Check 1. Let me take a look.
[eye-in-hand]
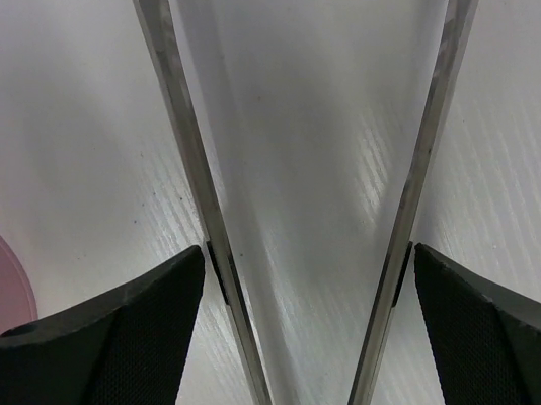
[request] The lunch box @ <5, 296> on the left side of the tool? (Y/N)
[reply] Y
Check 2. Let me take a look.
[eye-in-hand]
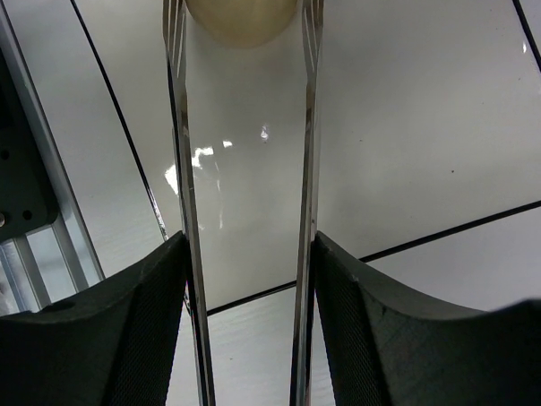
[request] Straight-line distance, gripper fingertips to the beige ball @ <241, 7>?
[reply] Distance is 10.8 centimeters.
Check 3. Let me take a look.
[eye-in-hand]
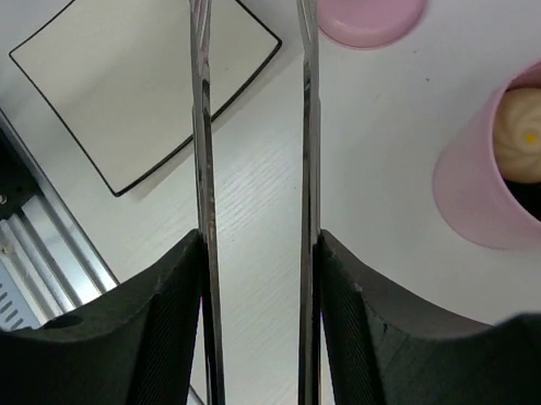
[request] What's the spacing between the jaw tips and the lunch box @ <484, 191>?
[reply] That's about 16.0 centimeters.
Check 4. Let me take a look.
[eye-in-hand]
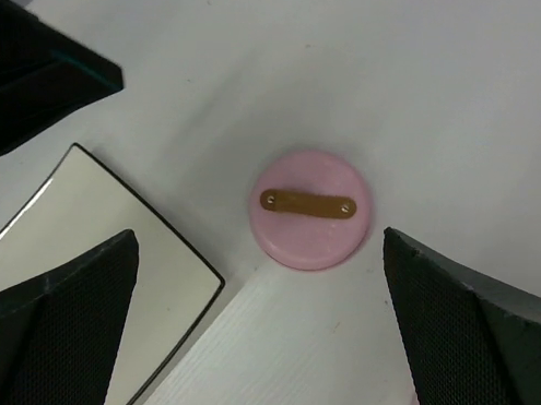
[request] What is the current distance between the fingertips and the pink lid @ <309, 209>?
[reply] The gap is 21.3 centimeters.
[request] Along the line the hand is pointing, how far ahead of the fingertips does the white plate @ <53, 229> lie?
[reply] Something like 15.3 centimeters.
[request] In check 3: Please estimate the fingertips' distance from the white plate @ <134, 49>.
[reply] Roughly 35.4 centimeters.
